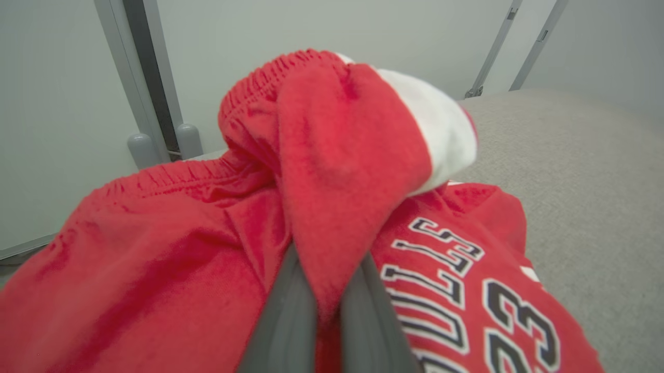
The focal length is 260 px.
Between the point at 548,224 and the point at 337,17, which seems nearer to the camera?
the point at 548,224

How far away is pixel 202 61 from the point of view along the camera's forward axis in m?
0.42

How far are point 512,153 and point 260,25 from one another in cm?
43.2

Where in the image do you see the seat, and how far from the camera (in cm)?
(581, 171), 25.3 cm

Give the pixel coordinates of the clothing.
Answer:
(332, 155)

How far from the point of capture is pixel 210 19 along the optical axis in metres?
0.39

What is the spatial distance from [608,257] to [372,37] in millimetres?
568

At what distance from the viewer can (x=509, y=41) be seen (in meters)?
0.84

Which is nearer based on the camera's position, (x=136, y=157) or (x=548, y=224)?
(x=548, y=224)

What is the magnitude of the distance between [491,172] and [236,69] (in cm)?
43.7

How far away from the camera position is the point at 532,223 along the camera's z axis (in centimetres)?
19.0

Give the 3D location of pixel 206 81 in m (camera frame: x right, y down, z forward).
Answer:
(-0.217, -0.181, 0.441)

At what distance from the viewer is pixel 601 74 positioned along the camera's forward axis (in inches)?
26.73

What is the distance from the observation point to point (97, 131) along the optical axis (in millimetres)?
389

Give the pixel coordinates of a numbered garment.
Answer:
[467,290]

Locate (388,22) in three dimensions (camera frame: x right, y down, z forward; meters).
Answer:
(0.133, -0.370, 0.569)

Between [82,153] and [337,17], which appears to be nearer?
[82,153]

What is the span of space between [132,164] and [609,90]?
1203mm

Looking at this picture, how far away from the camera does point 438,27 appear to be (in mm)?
663

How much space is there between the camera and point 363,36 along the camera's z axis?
55.8 cm
